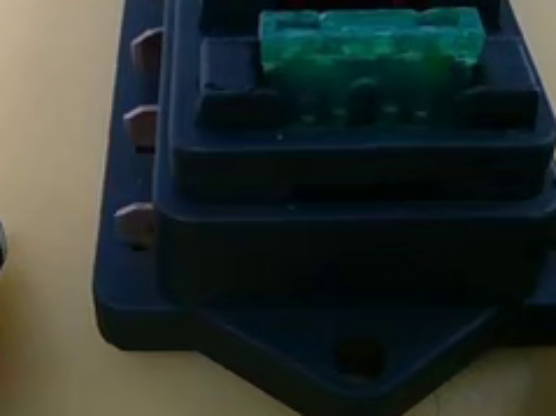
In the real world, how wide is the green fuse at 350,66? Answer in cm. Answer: 1.1 centimeters
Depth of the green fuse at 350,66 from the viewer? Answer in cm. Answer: 8.8 centimeters
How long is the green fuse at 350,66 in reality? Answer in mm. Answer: 21 millimeters
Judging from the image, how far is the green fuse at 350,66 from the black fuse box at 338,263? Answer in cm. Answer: 1.9 centimeters
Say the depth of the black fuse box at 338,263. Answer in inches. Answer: 3.5 inches
